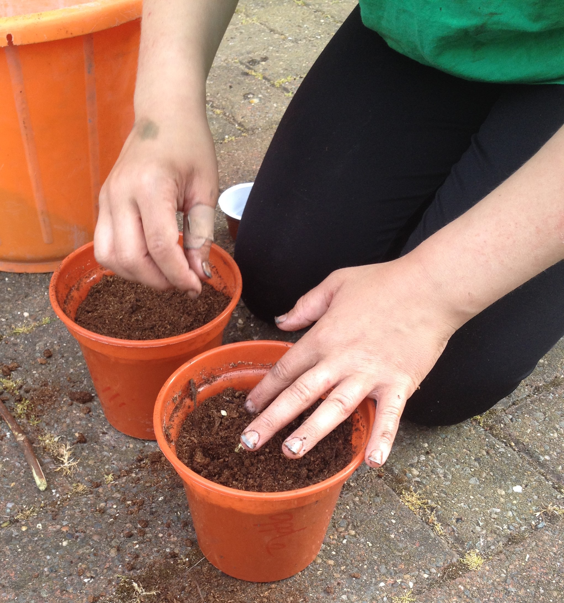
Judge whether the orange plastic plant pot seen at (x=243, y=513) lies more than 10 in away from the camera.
Yes
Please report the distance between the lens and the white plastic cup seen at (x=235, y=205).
From the viewpoint of this photo, the white plastic cup seen at (x=235, y=205) is 80.5 cm away.
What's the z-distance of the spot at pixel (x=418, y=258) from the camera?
The spot at pixel (x=418, y=258) has a depth from the camera of 48.9 cm.
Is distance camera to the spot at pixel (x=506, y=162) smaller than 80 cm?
Yes
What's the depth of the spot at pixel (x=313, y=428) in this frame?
In camera coordinates, the spot at pixel (x=313, y=428) has a depth of 47.0 cm.
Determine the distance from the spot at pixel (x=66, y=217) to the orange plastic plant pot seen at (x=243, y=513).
The spot at pixel (x=66, y=217) and the orange plastic plant pot seen at (x=243, y=513) are 32.4 cm apart.
